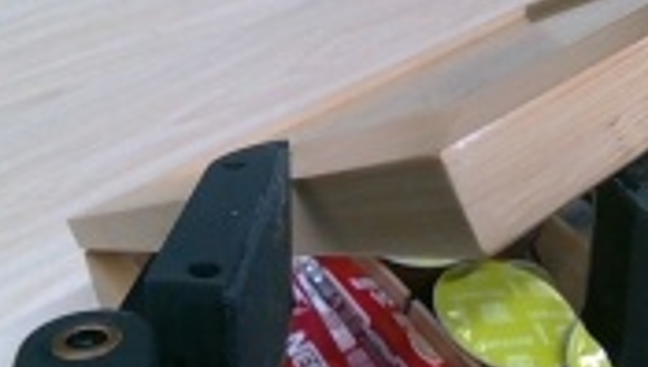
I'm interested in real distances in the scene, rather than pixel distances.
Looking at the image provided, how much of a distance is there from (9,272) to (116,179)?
0.219ft

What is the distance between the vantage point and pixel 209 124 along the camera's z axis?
0.429 meters

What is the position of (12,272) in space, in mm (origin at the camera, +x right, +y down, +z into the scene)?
(-136, 39, 363)

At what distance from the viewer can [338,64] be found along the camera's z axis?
0.465 metres

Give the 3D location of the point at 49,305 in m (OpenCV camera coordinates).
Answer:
(-0.116, 0.052, 0.353)

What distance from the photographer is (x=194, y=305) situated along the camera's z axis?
0.074m

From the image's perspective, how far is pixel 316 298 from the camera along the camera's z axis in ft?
0.890

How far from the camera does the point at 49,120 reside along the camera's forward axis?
16.79 inches

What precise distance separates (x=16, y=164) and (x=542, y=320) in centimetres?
26.7

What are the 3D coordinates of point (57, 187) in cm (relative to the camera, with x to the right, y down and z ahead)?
(-12.8, 0.2, 39.6)

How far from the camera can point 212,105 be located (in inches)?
17.25

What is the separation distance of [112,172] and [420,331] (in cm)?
20.0

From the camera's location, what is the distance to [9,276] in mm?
362

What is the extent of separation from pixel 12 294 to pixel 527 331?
8.69 inches

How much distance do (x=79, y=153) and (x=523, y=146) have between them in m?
0.355

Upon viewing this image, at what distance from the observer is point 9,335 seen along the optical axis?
34.3cm

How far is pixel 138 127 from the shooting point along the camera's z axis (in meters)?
0.425
